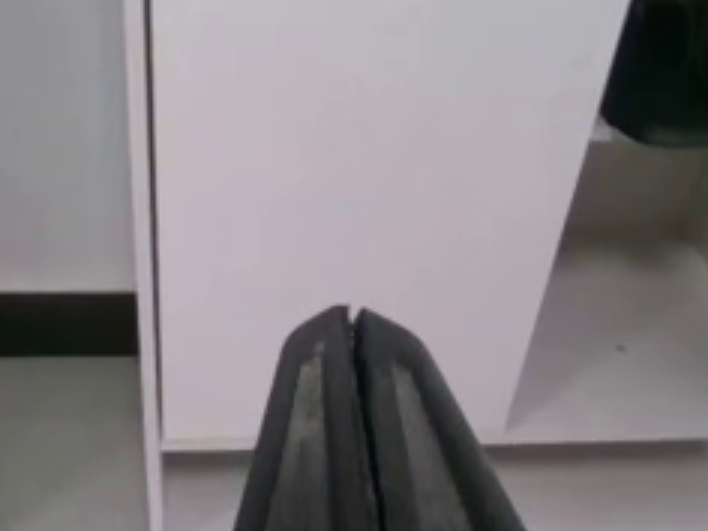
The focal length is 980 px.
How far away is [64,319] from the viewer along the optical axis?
0.859 m

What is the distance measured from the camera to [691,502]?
770 mm

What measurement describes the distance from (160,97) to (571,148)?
8.82 inches

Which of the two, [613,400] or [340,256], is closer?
[340,256]

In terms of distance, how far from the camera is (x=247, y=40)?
1.612 ft

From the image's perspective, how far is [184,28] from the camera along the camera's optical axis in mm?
481

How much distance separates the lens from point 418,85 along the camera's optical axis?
52.1cm

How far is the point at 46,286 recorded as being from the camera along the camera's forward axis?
84.2 centimetres

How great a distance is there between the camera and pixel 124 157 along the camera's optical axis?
0.789 m

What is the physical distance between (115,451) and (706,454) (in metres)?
0.479

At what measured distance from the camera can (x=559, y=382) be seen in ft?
2.394

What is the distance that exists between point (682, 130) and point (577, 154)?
0.281 feet

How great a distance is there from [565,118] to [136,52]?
228 millimetres

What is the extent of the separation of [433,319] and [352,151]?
128mm

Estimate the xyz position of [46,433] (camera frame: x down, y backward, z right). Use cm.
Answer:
(14.0, -79.0, -25.8)

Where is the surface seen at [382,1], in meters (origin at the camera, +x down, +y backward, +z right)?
(-0.126, -0.493, 0.012)

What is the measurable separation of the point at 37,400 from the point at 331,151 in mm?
424

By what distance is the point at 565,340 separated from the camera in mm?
764

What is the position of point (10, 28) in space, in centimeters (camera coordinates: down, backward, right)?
(-17.2, -71.9, -25.2)

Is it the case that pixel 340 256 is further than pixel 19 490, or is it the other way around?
pixel 19 490
